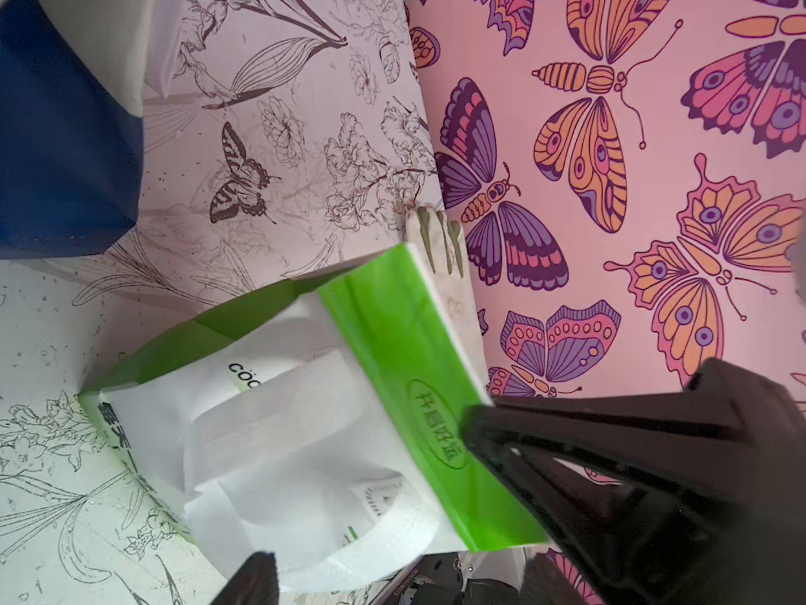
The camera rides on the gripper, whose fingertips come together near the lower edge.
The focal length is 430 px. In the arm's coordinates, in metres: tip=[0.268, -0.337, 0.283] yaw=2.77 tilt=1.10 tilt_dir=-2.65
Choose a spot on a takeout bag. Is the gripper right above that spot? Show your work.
Takeout bag: pixel (284, 416)
Spot straight below the gripper: (40, 505)
Offset right in the picture ~ 0.019 m
Offset up in the picture ~ 0.039 m
Picture right, in the arm's axes = (cos(yaw), sin(yaw)) = (cos(2.77), sin(2.77)) = (-0.932, 0.363)
Picture up, in the arm's axes = (-sin(yaw), cos(yaw)) = (-0.363, -0.932)
Move = offset right * picture right + offset up * picture up = 0.019 * (-0.932, 0.363) + 0.039 * (-0.363, -0.932) = (-0.032, -0.029) m
Goal = tip + move = (0.268, -0.337) + (-0.032, -0.029) = (0.236, -0.366) m
Length of the move = sqrt((-0.032)**2 + (-0.029)**2) = 0.043 m
Lined up (within 0.02 m)? 0.043 >= 0.02, so no
